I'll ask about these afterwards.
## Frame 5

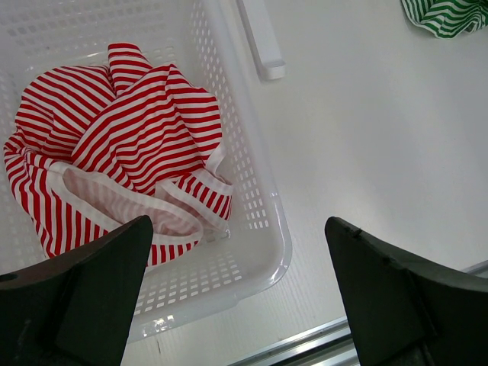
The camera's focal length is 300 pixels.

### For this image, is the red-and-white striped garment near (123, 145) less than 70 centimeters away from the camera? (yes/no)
yes

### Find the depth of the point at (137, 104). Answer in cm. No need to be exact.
29 centimeters

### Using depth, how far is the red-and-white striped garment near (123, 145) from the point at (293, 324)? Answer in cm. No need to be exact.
28 centimeters

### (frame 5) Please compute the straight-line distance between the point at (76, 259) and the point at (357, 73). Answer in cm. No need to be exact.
42 centimeters

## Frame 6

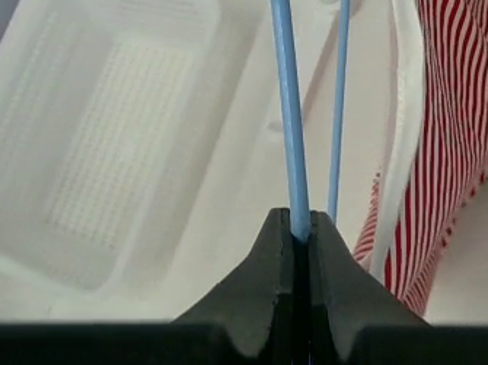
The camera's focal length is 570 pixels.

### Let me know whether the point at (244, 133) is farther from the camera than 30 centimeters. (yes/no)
yes

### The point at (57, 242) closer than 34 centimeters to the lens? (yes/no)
no

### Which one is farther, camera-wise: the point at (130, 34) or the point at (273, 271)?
the point at (130, 34)

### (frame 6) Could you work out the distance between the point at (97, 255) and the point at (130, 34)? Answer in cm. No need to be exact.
29 centimeters

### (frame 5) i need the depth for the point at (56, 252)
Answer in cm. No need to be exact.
29 centimeters

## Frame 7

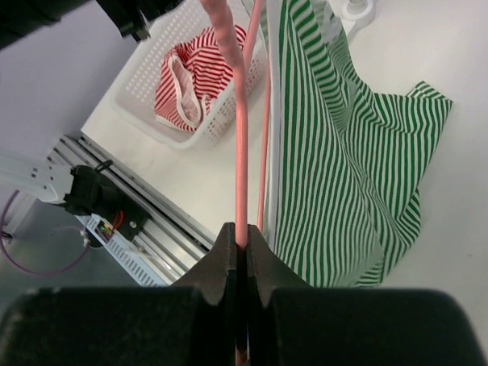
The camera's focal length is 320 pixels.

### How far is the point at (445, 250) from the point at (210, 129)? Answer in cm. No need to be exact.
41 centimeters

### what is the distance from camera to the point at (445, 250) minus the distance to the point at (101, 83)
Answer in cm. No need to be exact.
-43 centimeters

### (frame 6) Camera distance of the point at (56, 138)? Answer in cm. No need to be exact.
77 centimeters

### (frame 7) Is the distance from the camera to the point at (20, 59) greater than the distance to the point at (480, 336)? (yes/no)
yes

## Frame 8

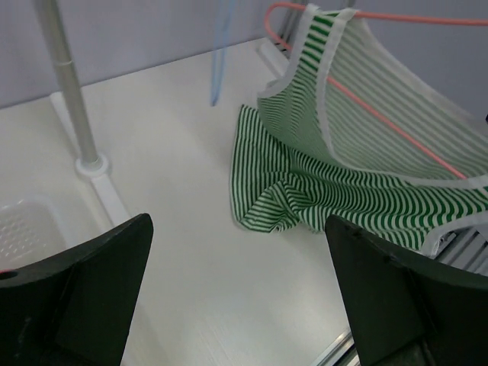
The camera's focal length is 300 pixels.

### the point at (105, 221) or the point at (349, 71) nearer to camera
the point at (349, 71)

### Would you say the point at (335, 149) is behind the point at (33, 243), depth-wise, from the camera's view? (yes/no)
no

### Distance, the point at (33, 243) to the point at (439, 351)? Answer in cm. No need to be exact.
56 centimeters

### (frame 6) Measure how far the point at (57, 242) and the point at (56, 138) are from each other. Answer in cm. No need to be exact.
14 centimeters

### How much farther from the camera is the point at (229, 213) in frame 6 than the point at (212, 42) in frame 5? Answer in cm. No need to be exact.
36 centimeters

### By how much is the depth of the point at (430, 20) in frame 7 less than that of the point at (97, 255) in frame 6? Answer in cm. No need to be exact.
16 centimeters

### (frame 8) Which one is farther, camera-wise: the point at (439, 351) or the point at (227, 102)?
the point at (227, 102)

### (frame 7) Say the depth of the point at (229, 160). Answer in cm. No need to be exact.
62 centimeters

